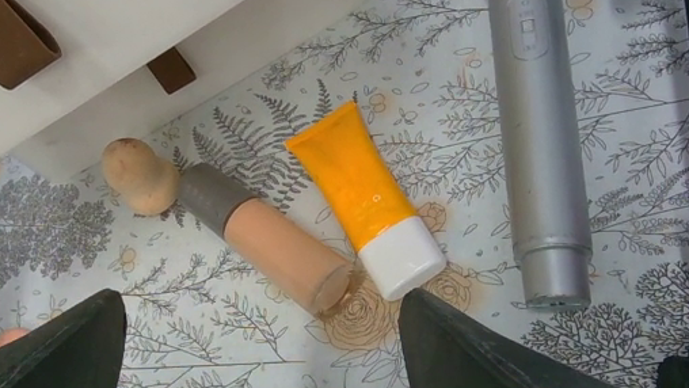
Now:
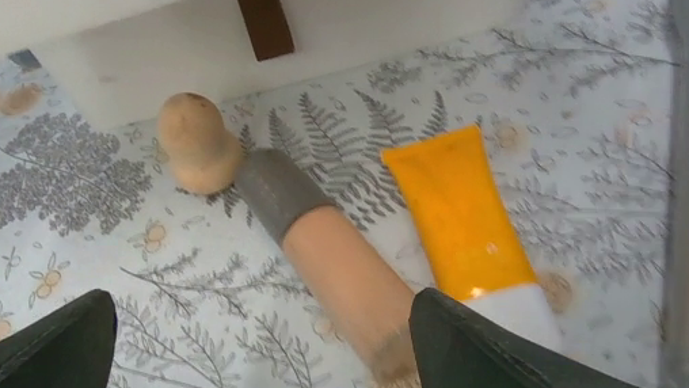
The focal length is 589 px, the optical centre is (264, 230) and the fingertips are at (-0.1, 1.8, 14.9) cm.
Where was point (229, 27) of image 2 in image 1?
[141, 80]
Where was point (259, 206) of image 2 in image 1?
[200, 213]
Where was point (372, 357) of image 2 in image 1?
[310, 303]
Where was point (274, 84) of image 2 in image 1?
[191, 106]
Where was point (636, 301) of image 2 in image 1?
[492, 206]
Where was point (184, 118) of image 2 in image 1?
[122, 161]
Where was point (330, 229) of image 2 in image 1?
[258, 217]
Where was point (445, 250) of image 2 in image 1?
[344, 208]
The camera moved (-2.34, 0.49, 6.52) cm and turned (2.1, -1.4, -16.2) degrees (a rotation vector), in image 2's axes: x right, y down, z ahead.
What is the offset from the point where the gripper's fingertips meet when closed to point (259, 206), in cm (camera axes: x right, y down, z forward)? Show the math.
Same point in image 1: (200, 213)
Lens distortion: small
Without the rotation = (200, 213) rotated by (-2.1, 1.4, 16.2) degrees = (219, 219)
Disparity in x = 219 - 259 = -40 px
Pixels from centre = 219 - 264 = -45 px
Depth = (focal length * move right - pixels from centre * move ahead) / disparity = (589 * (-2.34) - (-45) * 6.52) / (-40) = (-1378.26 - (-293.4)) / (-40) = -1084.86 / (-40) = 27.1 cm
Right of the camera = (x - centre x) * depth / focal length = (259 - 264) * 27.1 / 589 = -0.2 cm
Down from the camera = (y - centre y) * depth / focal length = (206 - 230) * 27.1 / 589 = -1.1 cm
From the fingertips = (right, down, depth) - fingertips = (-0.2, -1.1, 27.1) - (-0.1, 1.8, 14.9) = (-0.1, -2.9, 12.2) cm
Between the fingers? no
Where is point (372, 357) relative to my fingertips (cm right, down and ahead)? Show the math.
Same point in image 1: (310, 303)
Lens distortion: small
Without the rotation = (310, 303) rotated by (-2.1, 1.4, 16.2) degrees = (299, 337)
Disparity in x = 299 - 372 = -73 px
Pixels from centre = 299 - 264 = 35 px
Depth = (focal length * move right - pixels from centre * move ahead) / disparity = (589 * (-2.34) - 35 * 6.52) / (-73) = (-1378.26 - 228.2) / (-73) = -1606.46 / (-73) = 22.0 cm
Right of the camera = (x - centre x) * depth / focal length = (372 - 264) * 22.0 / 589 = 4.0 cm
Down from the camera = (y - centre y) * depth / focal length = (357 - 230) * 22.0 / 589 = 4.7 cm
From the fingertips = (right, down, depth) - fingertips = (4.0, 4.7, 22.0) - (-0.1, 1.8, 14.9) = (4.1, 2.9, 7.1) cm
Between the fingers? no
